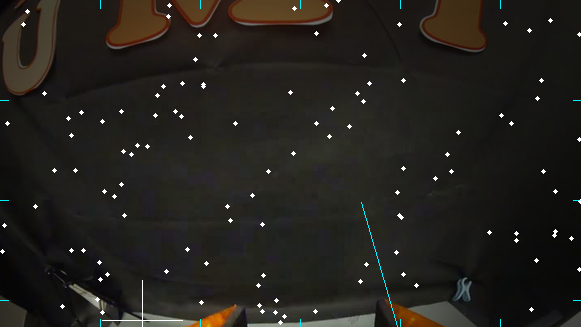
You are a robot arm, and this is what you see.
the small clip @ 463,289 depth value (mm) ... 846
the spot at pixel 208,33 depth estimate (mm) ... 347
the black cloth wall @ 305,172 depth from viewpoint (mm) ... 500
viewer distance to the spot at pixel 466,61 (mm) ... 390
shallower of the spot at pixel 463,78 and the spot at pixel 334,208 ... spot at pixel 463,78
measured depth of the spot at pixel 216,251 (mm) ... 604
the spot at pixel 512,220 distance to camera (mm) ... 628
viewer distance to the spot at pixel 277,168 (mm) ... 492
